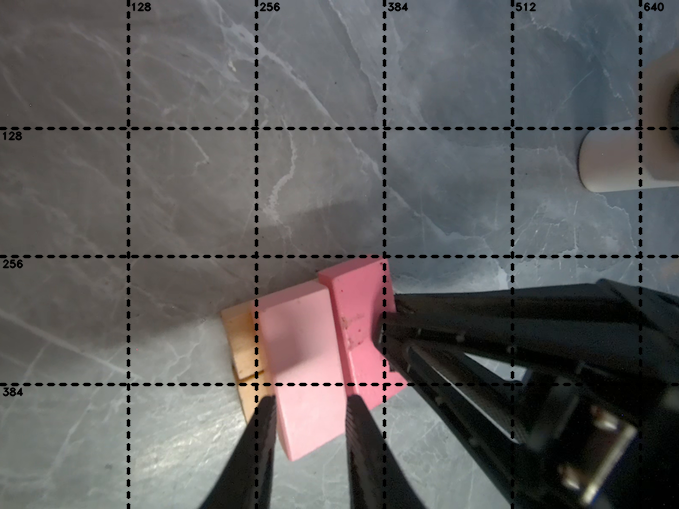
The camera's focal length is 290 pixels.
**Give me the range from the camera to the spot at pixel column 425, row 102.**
roughly 16.7 cm

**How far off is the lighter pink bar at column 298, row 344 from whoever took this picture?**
roughly 10.9 cm

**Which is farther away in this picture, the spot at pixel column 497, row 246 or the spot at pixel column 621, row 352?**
the spot at pixel column 497, row 246

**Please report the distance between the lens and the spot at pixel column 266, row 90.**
roughly 12.1 cm

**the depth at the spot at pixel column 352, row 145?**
roughly 14.6 cm

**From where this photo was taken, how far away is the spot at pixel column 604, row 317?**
roughly 11.2 cm

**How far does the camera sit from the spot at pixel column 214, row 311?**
roughly 12.0 cm

